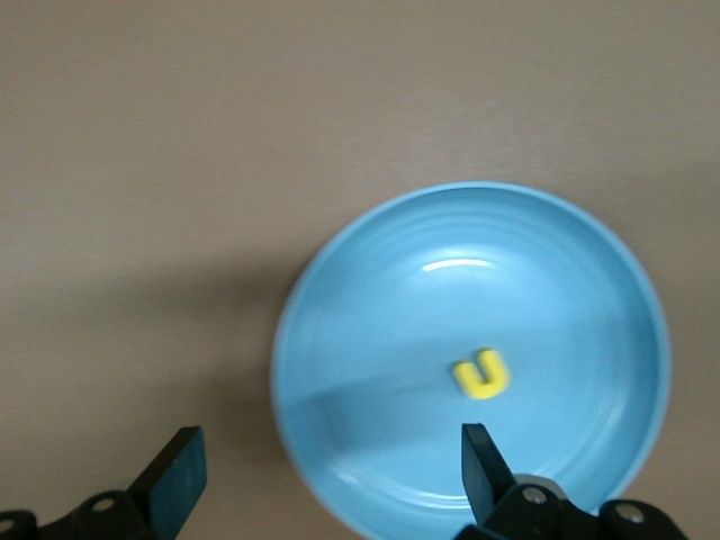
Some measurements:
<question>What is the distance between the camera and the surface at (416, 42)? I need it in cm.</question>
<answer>22.5 centimeters</answer>
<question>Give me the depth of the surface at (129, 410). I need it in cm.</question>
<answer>24.3 centimeters</answer>
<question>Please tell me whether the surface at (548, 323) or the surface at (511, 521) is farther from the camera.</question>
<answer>The surface at (548, 323)</answer>
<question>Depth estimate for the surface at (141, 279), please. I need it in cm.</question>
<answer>23.6 centimeters</answer>
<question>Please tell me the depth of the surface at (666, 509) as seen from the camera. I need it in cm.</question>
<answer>25.2 centimeters</answer>
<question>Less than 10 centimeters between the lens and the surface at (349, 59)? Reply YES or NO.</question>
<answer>NO</answer>
